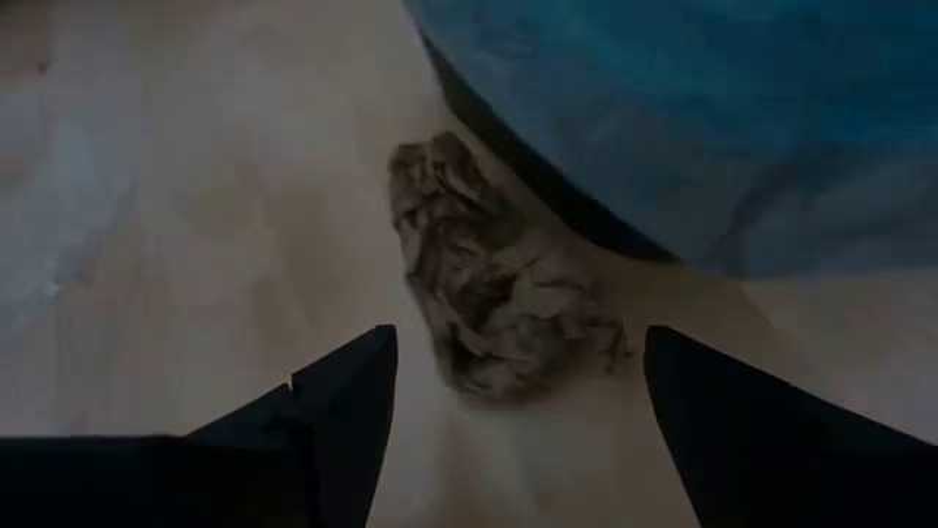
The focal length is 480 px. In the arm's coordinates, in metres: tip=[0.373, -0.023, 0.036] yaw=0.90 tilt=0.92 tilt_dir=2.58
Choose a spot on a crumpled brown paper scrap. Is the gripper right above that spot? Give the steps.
Crumpled brown paper scrap: pixel (491, 299)
Spot straight below the gripper: (527, 387)
Gap right in the image ≈ -0.008 m
Gap up in the image ≈ 0.022 m
Image right, in the arm's axes = (cos(yaw), sin(yaw)) = (cos(0.90), sin(0.90)) = (0.622, 0.783)
Image up, in the arm's axes = (-sin(yaw), cos(yaw)) = (-0.783, 0.622)
Move = gap right × image right + gap up × image up = -0.008 × (0.622, 0.783) + 0.022 × (-0.783, 0.622) = (-0.022, 0.007) m
Goal = tip + move = (0.373, -0.023) + (-0.022, 0.007) = (0.351, -0.016) m
Length of the move = √((-0.022)² + 0.007²) = 0.023 m
Lined up (within 0.02 m)? 0.023 ≥ 0.02, so no
